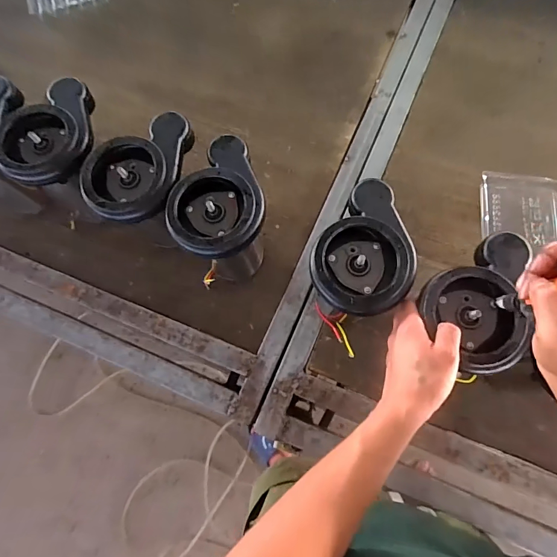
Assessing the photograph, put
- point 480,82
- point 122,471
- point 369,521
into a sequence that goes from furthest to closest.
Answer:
point 122,471 > point 480,82 > point 369,521

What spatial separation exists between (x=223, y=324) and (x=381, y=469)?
0.360 metres

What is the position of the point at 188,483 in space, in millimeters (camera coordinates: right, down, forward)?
(-304, 698, 1361)

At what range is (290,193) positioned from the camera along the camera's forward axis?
677 mm

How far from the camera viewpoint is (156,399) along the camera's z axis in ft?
4.560

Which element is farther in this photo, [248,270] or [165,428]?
[165,428]

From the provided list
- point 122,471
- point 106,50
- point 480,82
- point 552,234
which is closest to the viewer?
point 552,234

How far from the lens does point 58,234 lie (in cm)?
70.2

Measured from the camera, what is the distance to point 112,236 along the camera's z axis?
0.688 m

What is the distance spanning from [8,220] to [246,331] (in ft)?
1.578

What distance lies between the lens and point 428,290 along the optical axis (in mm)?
423

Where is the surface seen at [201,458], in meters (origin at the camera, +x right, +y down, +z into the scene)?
(-0.259, 0.612, 1.354)

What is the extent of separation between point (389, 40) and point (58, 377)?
1.486 m

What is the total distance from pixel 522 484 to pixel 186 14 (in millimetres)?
1077

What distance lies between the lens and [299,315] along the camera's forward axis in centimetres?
61.5

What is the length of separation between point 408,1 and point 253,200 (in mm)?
683

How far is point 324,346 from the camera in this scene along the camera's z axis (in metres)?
0.600

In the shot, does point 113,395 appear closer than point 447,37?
No

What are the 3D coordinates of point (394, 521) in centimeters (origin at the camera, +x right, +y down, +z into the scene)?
(13.0, 26.8, 42.9)

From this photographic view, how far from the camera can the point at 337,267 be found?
455 mm

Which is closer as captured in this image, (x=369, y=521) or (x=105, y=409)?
(x=369, y=521)

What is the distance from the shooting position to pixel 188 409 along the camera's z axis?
53.90 inches

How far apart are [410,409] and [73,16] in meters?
1.059
